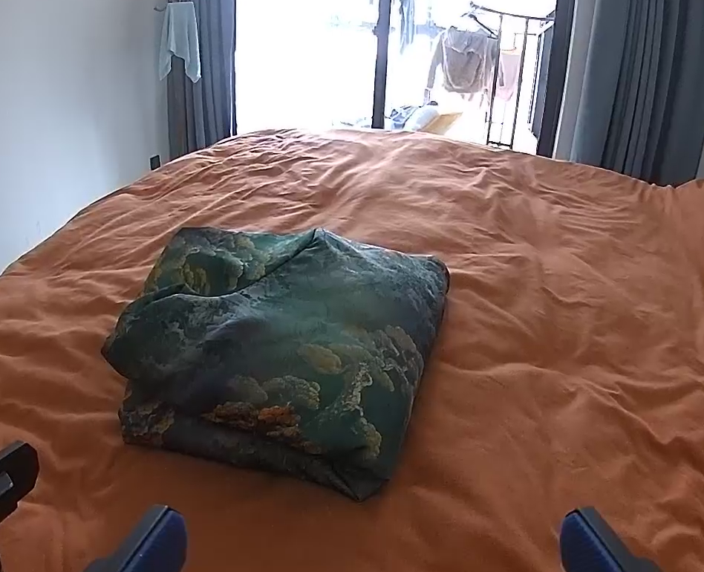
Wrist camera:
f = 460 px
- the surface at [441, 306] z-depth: 569 mm
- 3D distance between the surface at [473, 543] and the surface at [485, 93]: 2846 mm
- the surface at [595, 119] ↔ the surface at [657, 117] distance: 374 mm
